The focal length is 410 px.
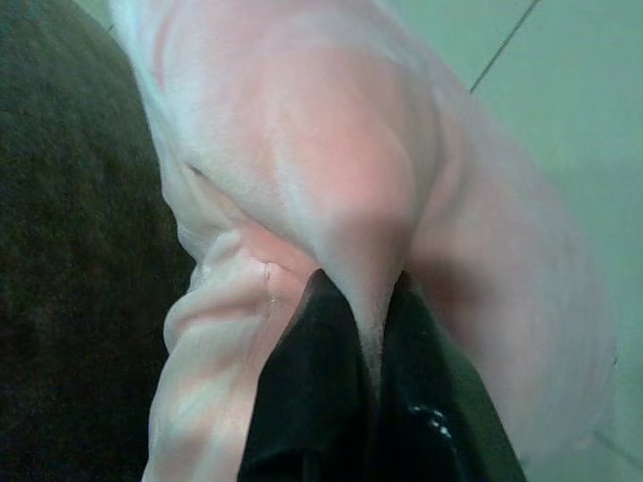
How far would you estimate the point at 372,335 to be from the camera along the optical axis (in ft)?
0.221

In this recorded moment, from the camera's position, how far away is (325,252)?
0.242 feet

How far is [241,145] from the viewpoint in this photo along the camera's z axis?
0.270 feet

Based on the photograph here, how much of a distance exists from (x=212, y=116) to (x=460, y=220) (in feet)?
0.260

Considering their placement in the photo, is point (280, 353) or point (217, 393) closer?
point (280, 353)

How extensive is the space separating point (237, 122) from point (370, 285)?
0.043 metres

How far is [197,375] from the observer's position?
4.41 inches

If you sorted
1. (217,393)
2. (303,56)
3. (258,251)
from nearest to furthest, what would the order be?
(303,56), (217,393), (258,251)

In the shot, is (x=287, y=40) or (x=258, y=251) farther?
(x=258, y=251)

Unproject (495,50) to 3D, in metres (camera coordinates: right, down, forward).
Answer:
(0.163, -0.183, 0.390)

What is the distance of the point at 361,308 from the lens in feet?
0.227

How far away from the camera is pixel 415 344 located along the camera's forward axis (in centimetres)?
6.2

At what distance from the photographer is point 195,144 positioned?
0.087 metres

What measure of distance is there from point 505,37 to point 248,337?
0.404 m

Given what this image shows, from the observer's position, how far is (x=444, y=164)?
10.6 cm

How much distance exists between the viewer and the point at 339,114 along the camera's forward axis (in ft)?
0.252

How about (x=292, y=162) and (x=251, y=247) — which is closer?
(x=292, y=162)

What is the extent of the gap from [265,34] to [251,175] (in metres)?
0.033

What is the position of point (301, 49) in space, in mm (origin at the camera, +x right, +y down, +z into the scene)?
(-5, -38, 82)

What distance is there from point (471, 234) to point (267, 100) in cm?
7.6

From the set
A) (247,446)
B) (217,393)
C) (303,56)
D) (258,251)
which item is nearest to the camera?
(247,446)

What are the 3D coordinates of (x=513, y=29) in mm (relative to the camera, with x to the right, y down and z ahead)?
(181, -204, 390)
